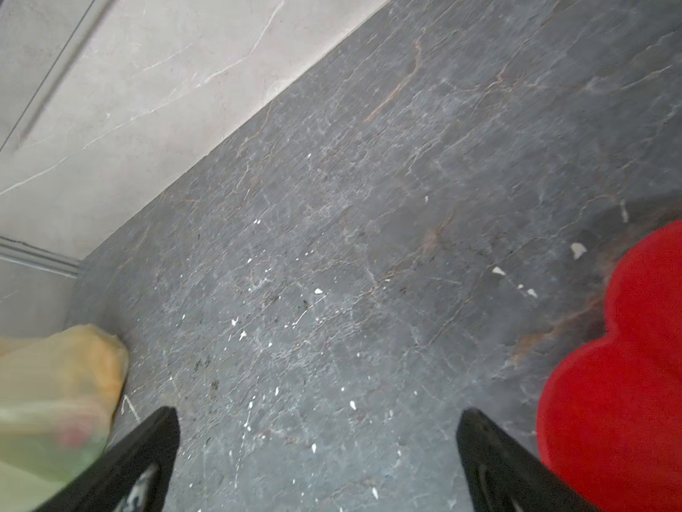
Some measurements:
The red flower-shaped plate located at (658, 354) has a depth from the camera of 0.151 m.
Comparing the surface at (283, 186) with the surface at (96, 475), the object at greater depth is the surface at (283, 186).
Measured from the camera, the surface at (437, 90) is 0.308 m away.
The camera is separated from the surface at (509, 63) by 0.277 m.
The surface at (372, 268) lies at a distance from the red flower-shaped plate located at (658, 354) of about 0.180 m.
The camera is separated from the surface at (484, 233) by 0.238 m.
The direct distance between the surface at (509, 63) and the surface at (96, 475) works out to 0.369 m.
